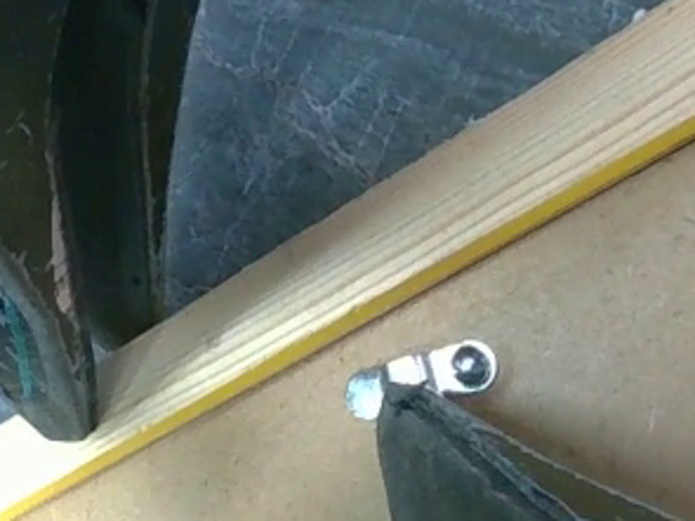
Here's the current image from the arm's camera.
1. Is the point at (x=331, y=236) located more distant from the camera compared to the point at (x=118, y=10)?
Yes
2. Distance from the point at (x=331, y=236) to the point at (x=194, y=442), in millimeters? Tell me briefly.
45mm or so.
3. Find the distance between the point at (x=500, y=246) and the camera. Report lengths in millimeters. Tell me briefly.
Roughly 152mm from the viewpoint.
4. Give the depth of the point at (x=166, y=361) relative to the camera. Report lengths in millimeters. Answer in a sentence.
The depth is 167mm.
